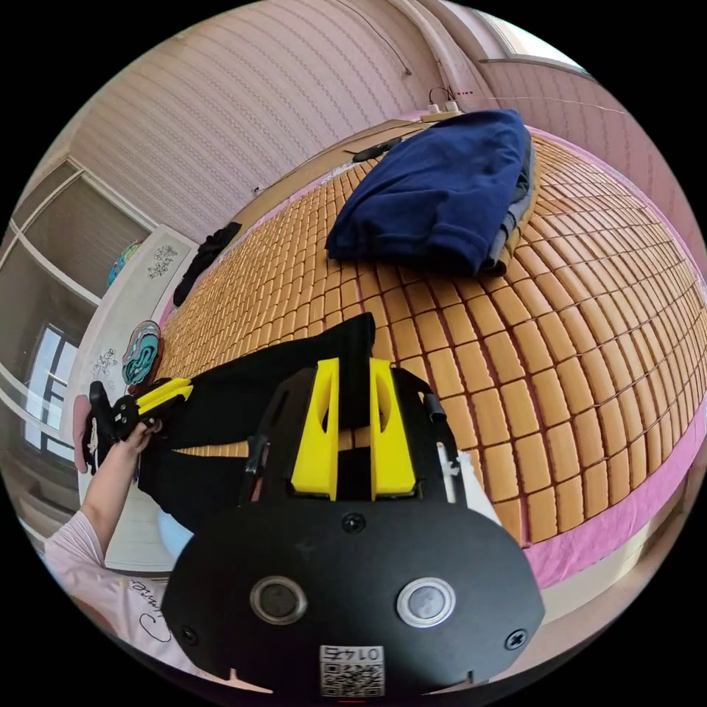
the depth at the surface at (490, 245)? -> 118mm
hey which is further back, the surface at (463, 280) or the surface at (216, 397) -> The surface at (216, 397)
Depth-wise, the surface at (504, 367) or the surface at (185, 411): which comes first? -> The surface at (504, 367)
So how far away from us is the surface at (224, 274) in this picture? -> 586mm
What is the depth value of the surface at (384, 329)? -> 193mm
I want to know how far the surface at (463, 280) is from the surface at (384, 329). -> 91mm
